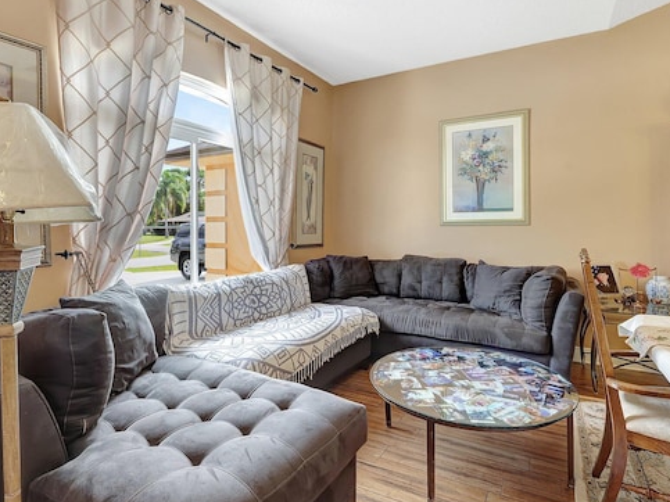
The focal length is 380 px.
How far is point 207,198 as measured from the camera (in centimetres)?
308

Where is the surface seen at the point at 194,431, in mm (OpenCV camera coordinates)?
(-472, 611, 1325)

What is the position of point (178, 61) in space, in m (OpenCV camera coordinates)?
(-1.00, -1.21, 2.39)

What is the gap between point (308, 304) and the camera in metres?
3.35

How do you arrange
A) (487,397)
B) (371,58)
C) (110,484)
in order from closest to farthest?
(110,484), (487,397), (371,58)

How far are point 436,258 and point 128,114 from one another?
9.34ft

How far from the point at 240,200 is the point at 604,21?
3285 millimetres

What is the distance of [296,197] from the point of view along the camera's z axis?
382 centimetres

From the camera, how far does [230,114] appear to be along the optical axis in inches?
117

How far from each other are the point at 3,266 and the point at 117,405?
2.87 feet

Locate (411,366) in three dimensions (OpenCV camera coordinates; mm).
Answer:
(424, 632, 2087)

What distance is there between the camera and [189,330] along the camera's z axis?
232cm

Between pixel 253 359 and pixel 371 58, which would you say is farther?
pixel 371 58

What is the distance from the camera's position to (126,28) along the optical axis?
2.12m

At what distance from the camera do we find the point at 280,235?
3501 millimetres

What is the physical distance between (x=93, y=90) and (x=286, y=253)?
201 cm

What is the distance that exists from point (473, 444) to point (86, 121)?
8.84 ft

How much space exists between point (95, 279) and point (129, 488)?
4.46 feet

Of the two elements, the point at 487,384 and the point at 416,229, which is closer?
the point at 487,384

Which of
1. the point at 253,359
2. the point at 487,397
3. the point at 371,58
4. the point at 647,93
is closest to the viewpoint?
the point at 487,397

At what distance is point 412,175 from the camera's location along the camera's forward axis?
3.93 metres

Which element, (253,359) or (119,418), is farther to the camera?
(253,359)

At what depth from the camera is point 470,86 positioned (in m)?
3.58
